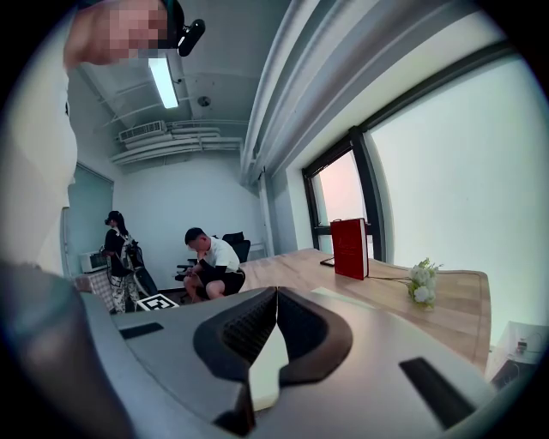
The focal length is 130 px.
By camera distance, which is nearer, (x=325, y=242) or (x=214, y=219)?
(x=325, y=242)

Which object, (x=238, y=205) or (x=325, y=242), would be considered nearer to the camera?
(x=325, y=242)

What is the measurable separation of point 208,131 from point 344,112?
2392mm

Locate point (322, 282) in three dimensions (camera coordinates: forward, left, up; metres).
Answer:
(0.557, -0.218, -0.287)

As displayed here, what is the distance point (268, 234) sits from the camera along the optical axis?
2236 millimetres

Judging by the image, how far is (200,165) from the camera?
2315 millimetres

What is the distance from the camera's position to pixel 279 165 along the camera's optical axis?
6.419ft

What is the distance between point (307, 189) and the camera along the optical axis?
69.23 inches

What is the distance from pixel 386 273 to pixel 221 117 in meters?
3.29

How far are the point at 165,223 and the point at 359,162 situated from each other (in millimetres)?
3066

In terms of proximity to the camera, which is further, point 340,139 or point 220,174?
point 220,174

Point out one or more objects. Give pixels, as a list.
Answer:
- folder (340, 297)

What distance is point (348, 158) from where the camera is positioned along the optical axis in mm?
1115

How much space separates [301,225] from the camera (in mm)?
1707

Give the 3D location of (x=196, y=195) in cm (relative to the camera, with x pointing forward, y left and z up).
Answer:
(225.8, 154.5, 49.6)

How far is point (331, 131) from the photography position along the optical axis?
3.208ft

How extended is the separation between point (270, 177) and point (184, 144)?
5.917 ft

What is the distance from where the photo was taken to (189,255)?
2121 millimetres
